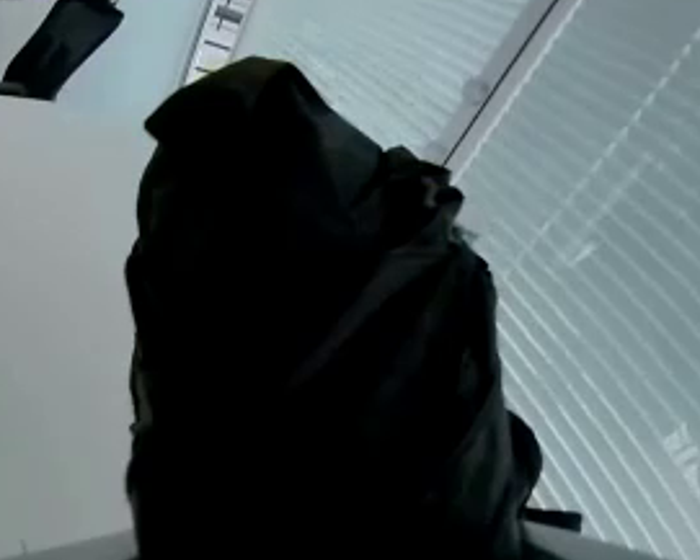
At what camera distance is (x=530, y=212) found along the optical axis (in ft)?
1.530

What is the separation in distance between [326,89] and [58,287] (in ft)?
2.354

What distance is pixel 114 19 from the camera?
118.6 centimetres

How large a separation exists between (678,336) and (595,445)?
15.7 cm

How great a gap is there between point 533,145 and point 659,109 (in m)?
0.159

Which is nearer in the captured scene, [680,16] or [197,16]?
[680,16]

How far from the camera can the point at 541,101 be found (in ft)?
1.481

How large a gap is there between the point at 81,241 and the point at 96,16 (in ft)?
4.381

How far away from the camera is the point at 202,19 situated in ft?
5.612

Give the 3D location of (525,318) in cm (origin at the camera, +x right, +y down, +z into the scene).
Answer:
(22.3, 4.6, 46.5)

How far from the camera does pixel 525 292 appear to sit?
18.40 inches

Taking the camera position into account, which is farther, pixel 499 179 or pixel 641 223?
pixel 499 179

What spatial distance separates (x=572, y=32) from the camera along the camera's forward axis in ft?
1.357

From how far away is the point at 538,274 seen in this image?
1.490 feet

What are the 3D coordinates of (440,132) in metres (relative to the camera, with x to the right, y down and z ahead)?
(0.134, -0.226, 0.574)

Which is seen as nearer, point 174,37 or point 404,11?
point 404,11

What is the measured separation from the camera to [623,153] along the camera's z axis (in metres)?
0.370

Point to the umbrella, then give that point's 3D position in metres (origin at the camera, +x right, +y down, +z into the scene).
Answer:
[316, 419], at (-0.006, 0.024, 0.065)
